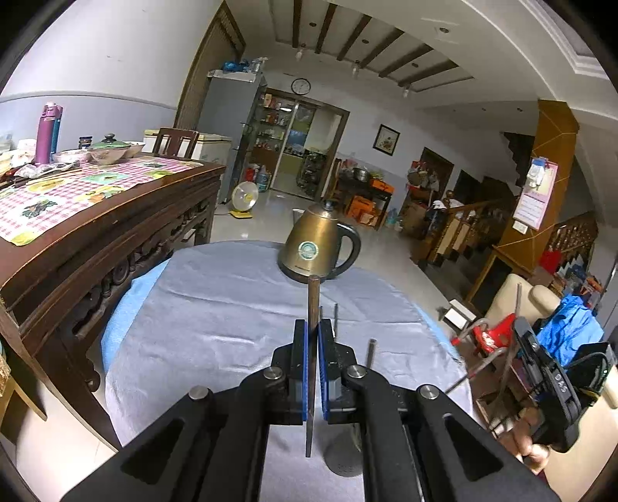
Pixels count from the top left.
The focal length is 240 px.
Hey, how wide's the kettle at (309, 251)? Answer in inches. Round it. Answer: 9 inches
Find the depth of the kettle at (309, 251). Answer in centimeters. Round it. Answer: 64 centimeters
